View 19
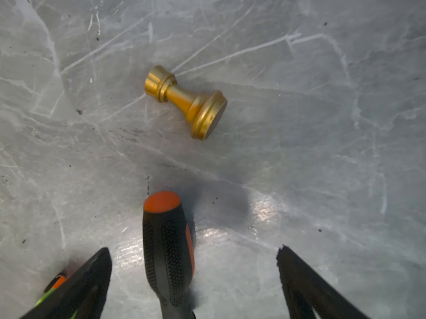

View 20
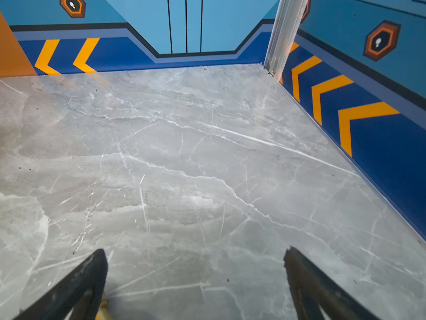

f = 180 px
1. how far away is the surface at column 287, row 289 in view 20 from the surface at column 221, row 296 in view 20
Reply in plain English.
A string stretched from the surface at column 221, row 296 in view 20 to the surface at column 287, row 289 in view 20 would measure 5.7 cm.
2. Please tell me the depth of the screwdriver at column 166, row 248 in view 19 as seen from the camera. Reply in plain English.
The screwdriver at column 166, row 248 in view 19 has a depth from the camera of 10.1 cm.
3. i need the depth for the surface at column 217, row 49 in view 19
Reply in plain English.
The z-distance from the camera to the surface at column 217, row 49 in view 19 is 11.4 cm.
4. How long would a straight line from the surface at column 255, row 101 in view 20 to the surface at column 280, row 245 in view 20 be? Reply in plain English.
The surface at column 255, row 101 in view 20 and the surface at column 280, row 245 in view 20 are 24.2 cm apart.
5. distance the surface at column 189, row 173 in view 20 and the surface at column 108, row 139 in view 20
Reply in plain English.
A string stretched from the surface at column 189, row 173 in view 20 to the surface at column 108, row 139 in view 20 would measure 13.4 cm.
